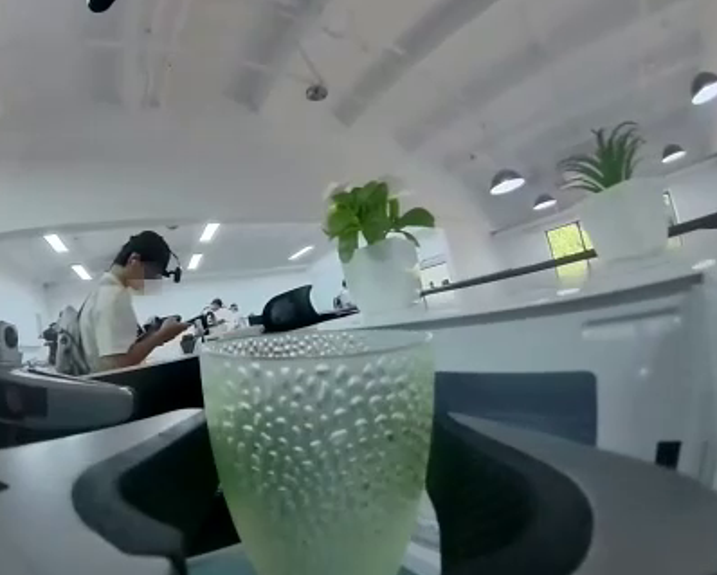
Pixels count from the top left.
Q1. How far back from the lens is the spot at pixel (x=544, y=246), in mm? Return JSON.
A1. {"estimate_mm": 5031}

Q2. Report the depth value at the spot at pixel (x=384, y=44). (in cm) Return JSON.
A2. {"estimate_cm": 242.7}

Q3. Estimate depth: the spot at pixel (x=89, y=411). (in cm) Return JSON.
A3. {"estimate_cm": 11.8}

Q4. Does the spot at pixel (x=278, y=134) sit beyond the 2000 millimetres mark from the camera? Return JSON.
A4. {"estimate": true}

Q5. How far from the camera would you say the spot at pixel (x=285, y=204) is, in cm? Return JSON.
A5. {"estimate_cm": 315.8}

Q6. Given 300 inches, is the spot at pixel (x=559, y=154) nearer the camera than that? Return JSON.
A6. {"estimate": true}

